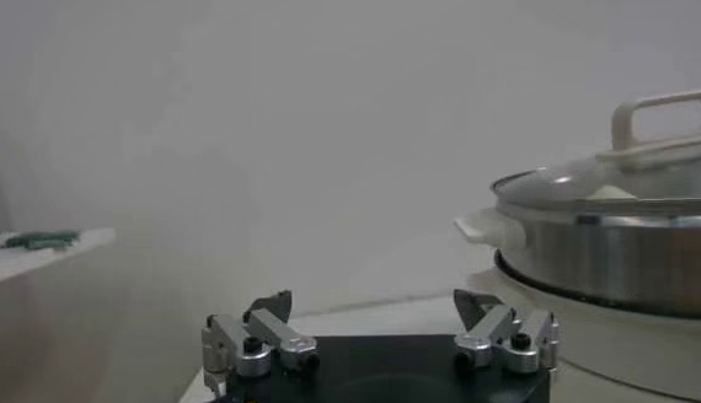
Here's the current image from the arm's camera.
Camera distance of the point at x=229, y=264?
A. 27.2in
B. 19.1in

A

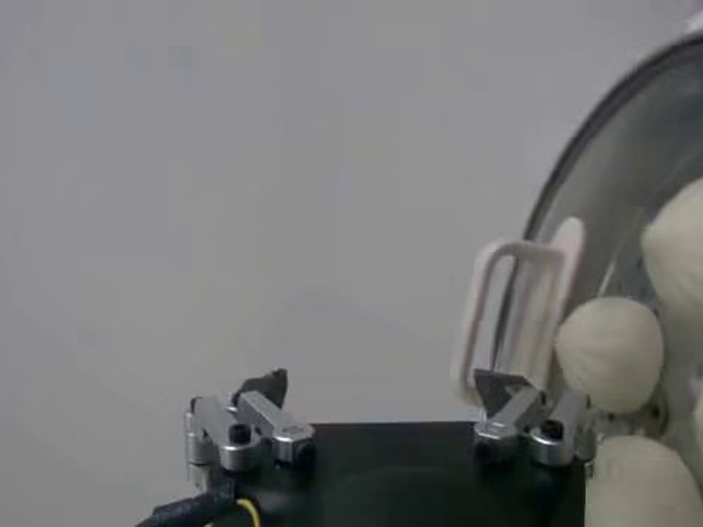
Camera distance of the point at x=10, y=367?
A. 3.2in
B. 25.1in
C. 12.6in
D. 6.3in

B

